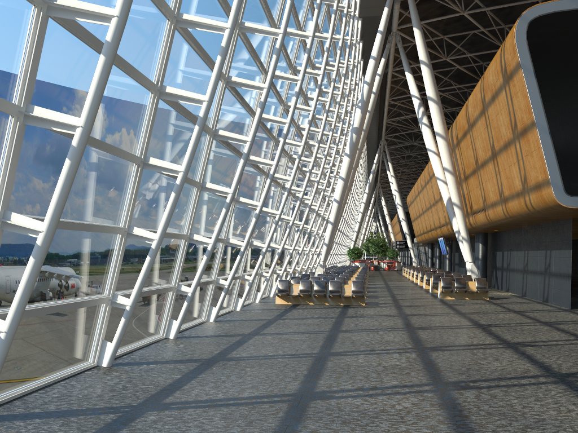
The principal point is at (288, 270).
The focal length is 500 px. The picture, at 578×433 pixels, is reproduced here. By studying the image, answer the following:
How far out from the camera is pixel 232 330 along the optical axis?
11825 mm

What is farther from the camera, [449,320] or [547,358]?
[449,320]

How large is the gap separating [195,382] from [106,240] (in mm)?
2519

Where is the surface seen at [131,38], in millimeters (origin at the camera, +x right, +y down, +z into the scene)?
(-2132, -3144, 6724)

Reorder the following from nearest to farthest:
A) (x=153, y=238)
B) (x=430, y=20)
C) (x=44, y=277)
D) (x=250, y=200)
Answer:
1. (x=44, y=277)
2. (x=153, y=238)
3. (x=250, y=200)
4. (x=430, y=20)

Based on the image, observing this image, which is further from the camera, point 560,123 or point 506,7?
point 506,7

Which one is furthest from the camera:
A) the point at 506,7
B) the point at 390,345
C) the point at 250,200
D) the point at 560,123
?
the point at 506,7

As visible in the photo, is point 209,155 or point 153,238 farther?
point 209,155

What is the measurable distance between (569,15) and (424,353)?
34.8 feet

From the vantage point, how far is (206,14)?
8.76m

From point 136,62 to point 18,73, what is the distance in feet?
7.54

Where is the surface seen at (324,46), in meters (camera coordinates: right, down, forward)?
(1.38, -8.80, 19.53)

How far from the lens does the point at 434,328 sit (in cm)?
1208

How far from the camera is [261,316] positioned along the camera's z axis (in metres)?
14.4

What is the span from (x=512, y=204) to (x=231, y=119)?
10526 mm

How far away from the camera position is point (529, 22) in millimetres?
13181

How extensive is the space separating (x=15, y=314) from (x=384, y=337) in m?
7.51

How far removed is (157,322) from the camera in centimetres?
1023

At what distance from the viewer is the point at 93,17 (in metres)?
4.95

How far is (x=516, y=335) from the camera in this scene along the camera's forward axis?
1109 cm

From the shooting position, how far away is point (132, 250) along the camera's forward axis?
8348mm

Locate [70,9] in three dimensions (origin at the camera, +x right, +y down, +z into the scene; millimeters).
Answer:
(-2190, -2618, 4982)

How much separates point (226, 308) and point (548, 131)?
10.3 m
